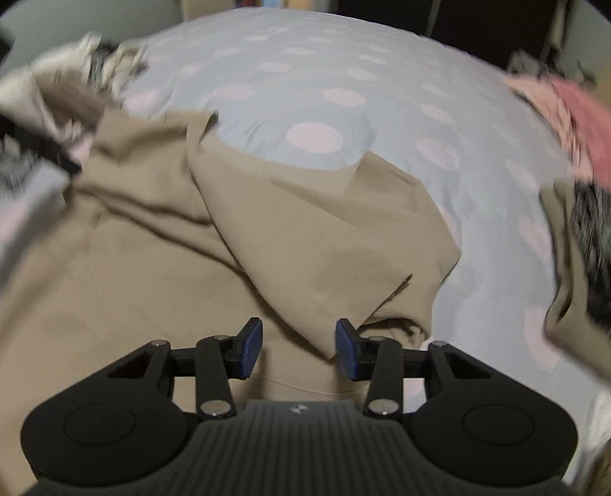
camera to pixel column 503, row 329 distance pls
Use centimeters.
Depth: 21.2 cm.

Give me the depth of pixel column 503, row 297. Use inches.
9.1 in or so.

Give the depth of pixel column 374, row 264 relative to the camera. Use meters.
Approximately 0.198 m.

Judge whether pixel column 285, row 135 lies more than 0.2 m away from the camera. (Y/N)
Y

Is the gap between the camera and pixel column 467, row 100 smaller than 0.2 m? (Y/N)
N

